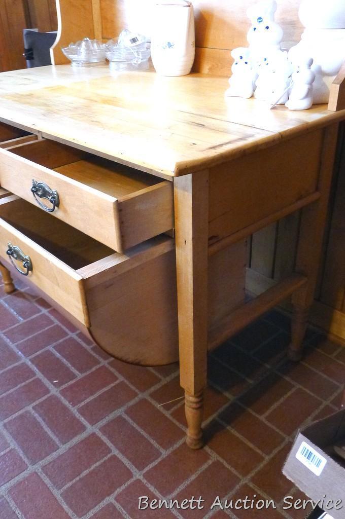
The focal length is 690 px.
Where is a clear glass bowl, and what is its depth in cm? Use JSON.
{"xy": [128, 49], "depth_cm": 224.8}
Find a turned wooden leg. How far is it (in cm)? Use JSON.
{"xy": [193, 294], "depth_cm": 160.1}
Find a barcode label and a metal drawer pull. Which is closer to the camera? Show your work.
Barcode label: pixel (310, 458), depth ~ 144.5 cm
Metal drawer pull: pixel (19, 257), depth ~ 171.1 cm
Compare the depths: 144.5 < 171.1
Answer: barcode label
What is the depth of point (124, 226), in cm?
148.0
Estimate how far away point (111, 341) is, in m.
1.62
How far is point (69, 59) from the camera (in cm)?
241.6
